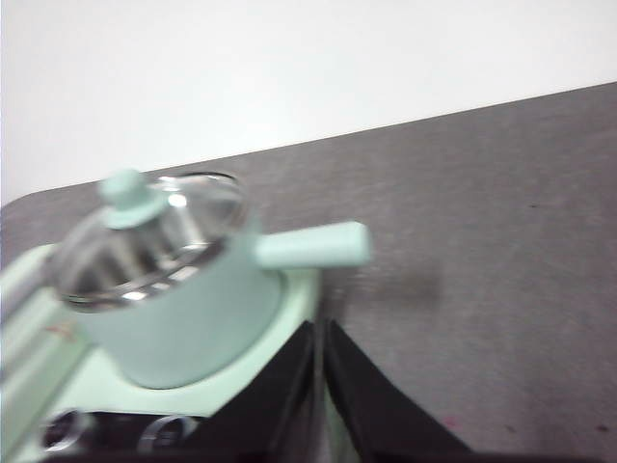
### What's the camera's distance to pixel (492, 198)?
About 48.1 cm.

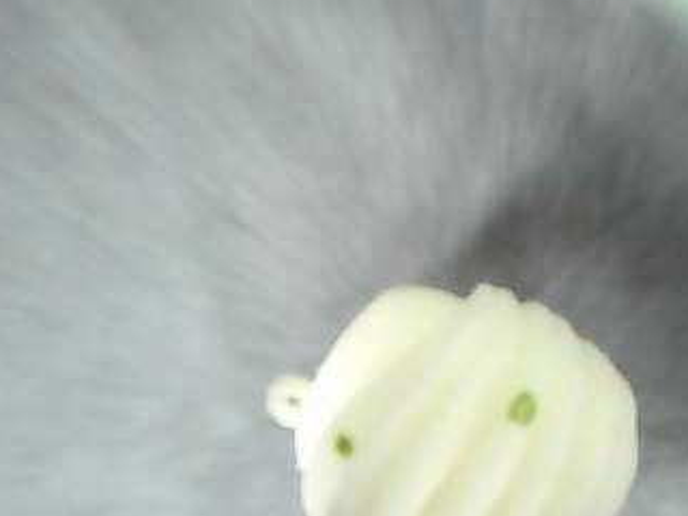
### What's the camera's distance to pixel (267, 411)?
About 16.8 cm.

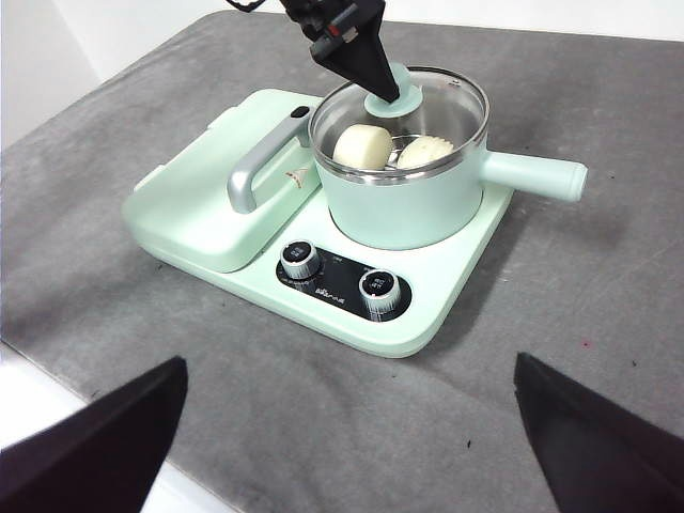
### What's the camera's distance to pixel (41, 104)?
About 147.2 cm.

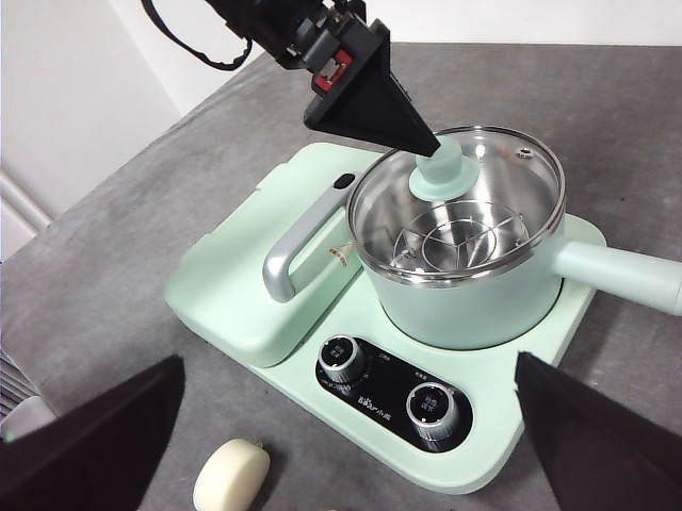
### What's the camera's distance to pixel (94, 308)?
About 63.7 cm.

